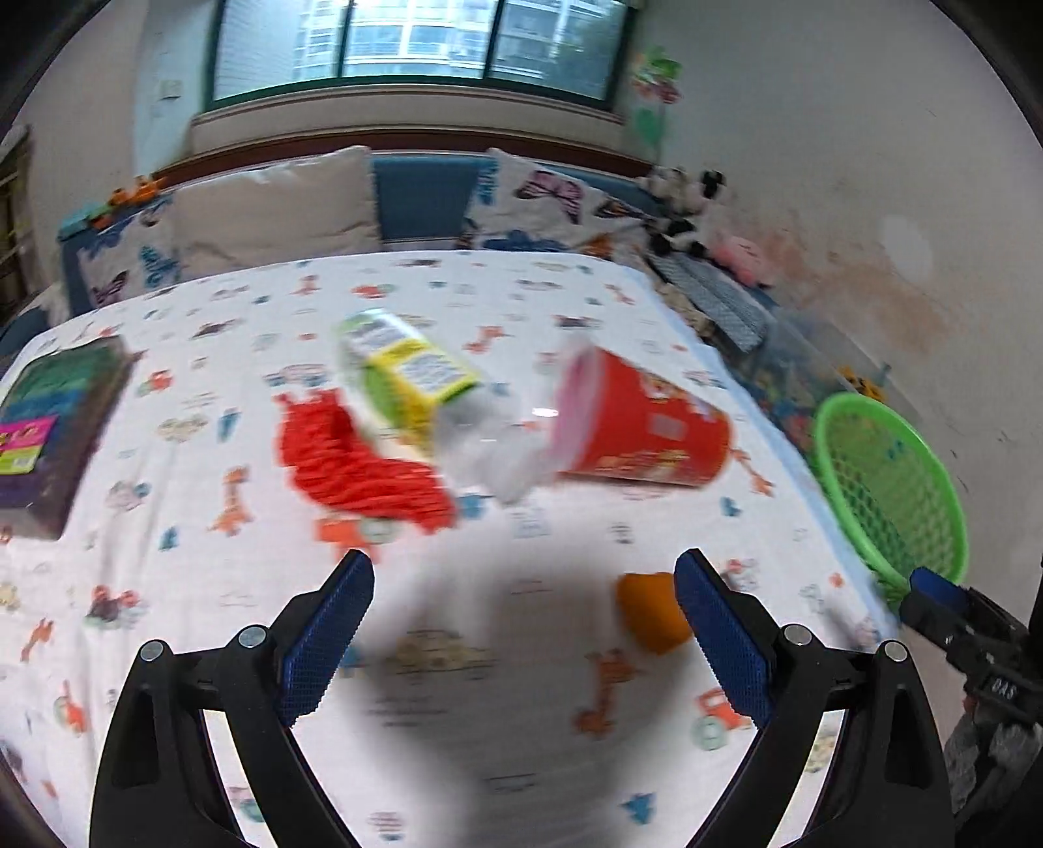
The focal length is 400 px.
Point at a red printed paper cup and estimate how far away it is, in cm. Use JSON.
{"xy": [624, 422], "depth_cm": 20.4}
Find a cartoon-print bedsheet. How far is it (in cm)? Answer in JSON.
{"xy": [490, 708], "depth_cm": 15.3}
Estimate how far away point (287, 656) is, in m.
0.063
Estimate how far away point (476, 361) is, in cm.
32.2
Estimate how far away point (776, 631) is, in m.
0.069
